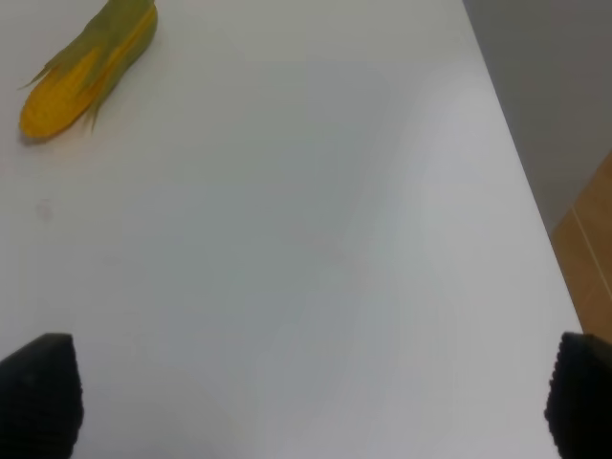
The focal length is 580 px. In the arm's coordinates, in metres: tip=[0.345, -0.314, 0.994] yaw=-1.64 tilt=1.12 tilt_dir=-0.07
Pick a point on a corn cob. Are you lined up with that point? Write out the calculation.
Corn cob: at (89, 70)
Going straight down, the gripper lands: below the picture
Error right in the picture ≈ -0.169 m
Error up in the picture ≈ 0.360 m
Picture right, in the arm's axes = (cos(yaw), sin(yaw)) = (cos(-1.64), sin(-1.64)) = (-0.069, -0.998)
Picture up, in the arm's axes = (-sin(yaw), cos(yaw)) = (0.998, -0.069)
Move = error right * picture right + error up * picture up = -0.169 * (-0.069, -0.998) + 0.360 * (0.998, -0.069) = (0.371, 0.144) m
New position = tip + move = (0.345, -0.314) + (0.371, 0.144) = (0.716, -0.170) m
Distance to move = sqrt(0.371^2 + 0.144^2) = 0.398 m
Lined up (within 0.02 m)? 0.398 >= 0.02, so no
